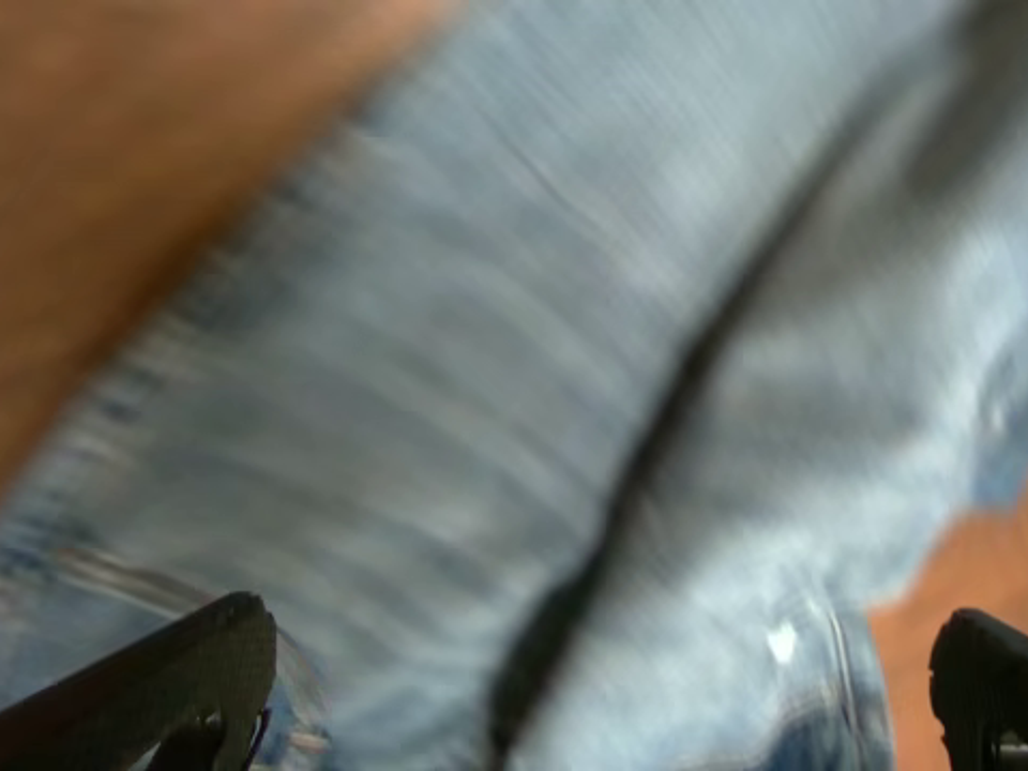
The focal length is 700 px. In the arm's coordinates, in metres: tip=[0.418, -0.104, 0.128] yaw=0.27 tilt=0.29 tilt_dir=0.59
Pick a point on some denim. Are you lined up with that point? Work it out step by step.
Denim: pixel (842, 191)
Spot straight below the gripper: (489, 346)
Gap right in the image: about 0.112 m
Gap up in the image: about 0.046 m
Image right, in the arm's axes = (cos(yaw), sin(yaw)) = (cos(0.27), sin(0.27)) = (0.964, 0.267)
Image up, in the arm's axes = (-sin(yaw), cos(yaw)) = (-0.267, 0.964)
Move = gap right * image right + gap up * image up = 0.112 * (0.964, 0.267) + 0.046 * (-0.267, 0.964) = (0.096, 0.074) m
Goal = tip + move = (0.418, -0.104) + (0.096, 0.074) = (0.514, -0.030) m
Distance to move = sqrt(0.096^2 + 0.074^2) = 0.121 m
Lined up (within 0.02 m)? 0.121 >= 0.02, so no
